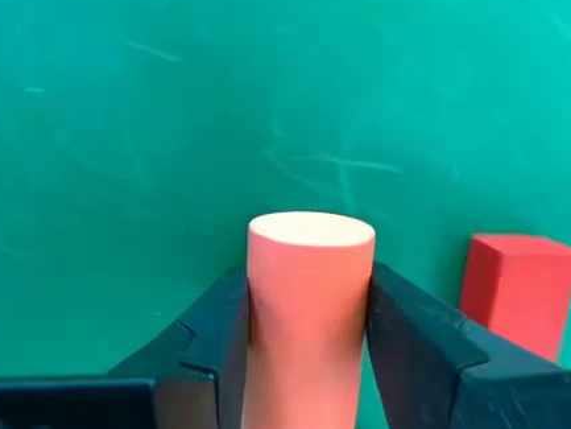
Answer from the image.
Of the orange-red block at (x=309, y=310) and the red block at (x=521, y=292), the one with the larger depth is the red block.
The orange-red block at (x=309, y=310) lies at a distance from the red block at (x=521, y=292) of about 6.3 cm.
Measured from the camera, the spot at pixel (x=294, y=404) is 9.5 cm away.
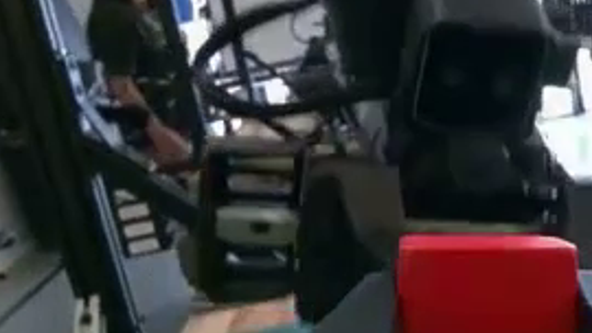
Of the spot at pixel (x=51, y=320) and the spot at pixel (x=474, y=71), the one with the larger depth is the spot at pixel (x=51, y=320).
The spot at pixel (x=362, y=64) lies at a distance from the spot at pixel (x=549, y=73) of about 7.8 cm.
Measured from the camera, the spot at pixel (x=397, y=84) is 26.7 cm away.
